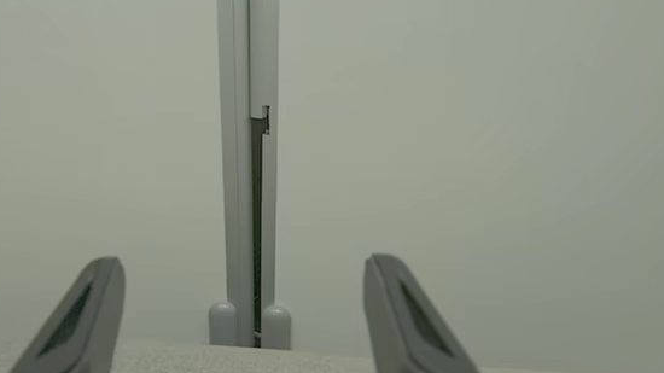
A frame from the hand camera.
Tell me the distance between the camera and the surface at 354,211.
A. 39.7 inches B. 28.3 inches
Answer:
B.
Given the surface at 582,45 and the surface at 109,292, return the one farther from the camera.
A. the surface at 582,45 B. the surface at 109,292
Answer:
A.
How far off is the surface at 326,94 from whoever took this picture?
A. 2.9 inches B. 27.0 inches C. 12.8 inches D. 6.1 inches
Answer:
B.
What's the depth of the surface at 642,19 in this frame?
A. 6.1 inches B. 3.0 inches C. 25.9 inches D. 12.6 inches
Answer:
C.
The surface at 458,225 — depth?
A. 13.0 inches B. 28.3 inches
Answer:
B.
Estimate, in the real 3D scene, the distance from the surface at 582,45 to the surface at 458,225.
A. 48.0 inches B. 8.9 inches C. 15.6 inches D. 27.4 inches
Answer:
B.
The surface at 225,198 — depth?
A. 12.9 inches B. 28.3 inches C. 136.5 inches D. 62.2 inches
Answer:
B.
